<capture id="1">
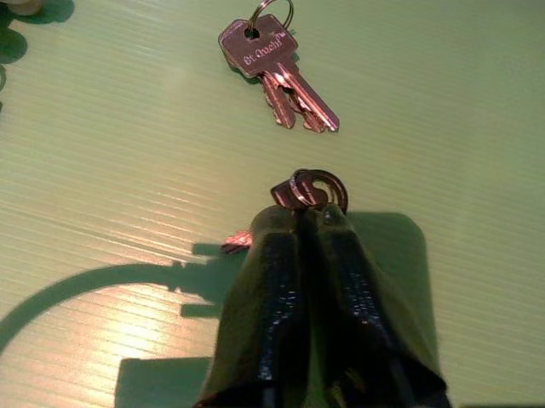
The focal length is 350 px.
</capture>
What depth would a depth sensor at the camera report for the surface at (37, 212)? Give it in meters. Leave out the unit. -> 0.101
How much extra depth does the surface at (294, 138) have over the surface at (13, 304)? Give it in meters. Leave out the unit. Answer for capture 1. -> 0.026
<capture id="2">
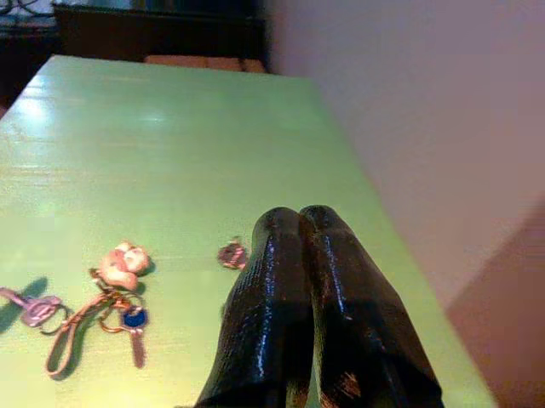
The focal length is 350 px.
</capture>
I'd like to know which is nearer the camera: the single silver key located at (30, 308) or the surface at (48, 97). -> single silver key located at (30, 308)
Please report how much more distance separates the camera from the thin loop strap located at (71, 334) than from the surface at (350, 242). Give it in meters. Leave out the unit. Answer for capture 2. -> 0.165
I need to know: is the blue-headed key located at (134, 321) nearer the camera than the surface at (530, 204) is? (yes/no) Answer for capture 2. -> no
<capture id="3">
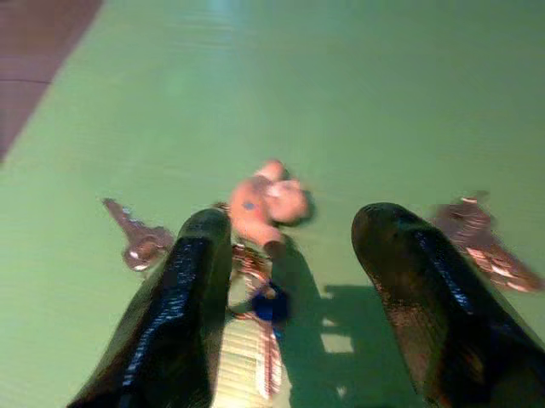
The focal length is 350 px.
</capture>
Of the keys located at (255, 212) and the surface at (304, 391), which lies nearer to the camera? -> surface at (304, 391)
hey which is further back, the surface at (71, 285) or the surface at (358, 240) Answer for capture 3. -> surface at (71, 285)
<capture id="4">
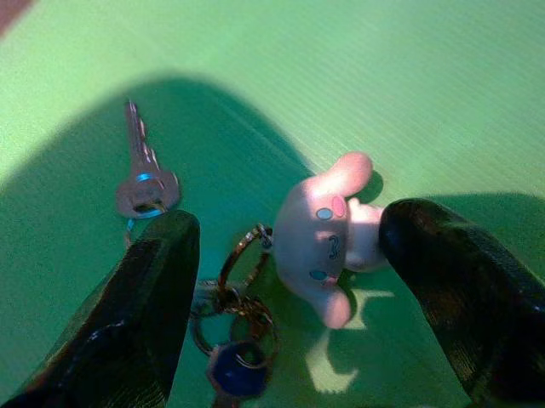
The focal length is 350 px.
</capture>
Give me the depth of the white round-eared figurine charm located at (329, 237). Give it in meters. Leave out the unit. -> 0.099
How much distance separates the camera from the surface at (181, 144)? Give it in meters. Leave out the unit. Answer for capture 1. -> 0.113
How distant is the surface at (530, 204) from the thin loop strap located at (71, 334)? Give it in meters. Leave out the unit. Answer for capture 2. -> 0.314
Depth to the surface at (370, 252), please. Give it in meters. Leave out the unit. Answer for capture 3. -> 0.097
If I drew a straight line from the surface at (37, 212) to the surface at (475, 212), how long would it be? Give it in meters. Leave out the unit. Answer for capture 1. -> 0.141
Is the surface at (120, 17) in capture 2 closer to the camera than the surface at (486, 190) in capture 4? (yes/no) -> no
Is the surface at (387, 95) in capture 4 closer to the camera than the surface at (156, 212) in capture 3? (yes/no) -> yes
